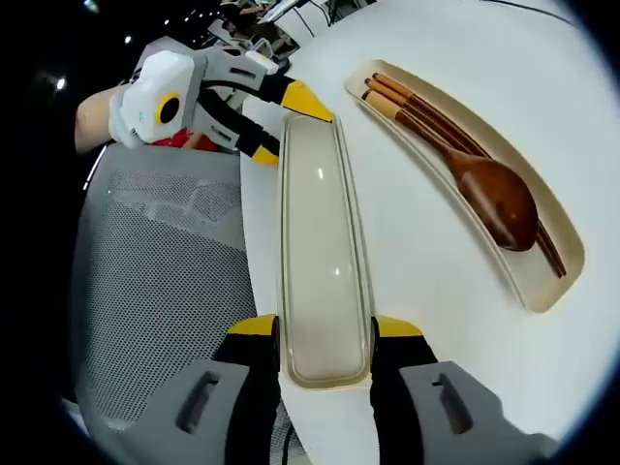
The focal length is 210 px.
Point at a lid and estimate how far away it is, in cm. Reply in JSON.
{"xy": [324, 297], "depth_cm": 12.5}
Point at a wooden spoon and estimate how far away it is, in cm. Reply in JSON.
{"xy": [491, 188], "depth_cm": 8.1}
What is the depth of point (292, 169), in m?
0.167
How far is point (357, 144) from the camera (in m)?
0.168
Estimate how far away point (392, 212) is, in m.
0.136
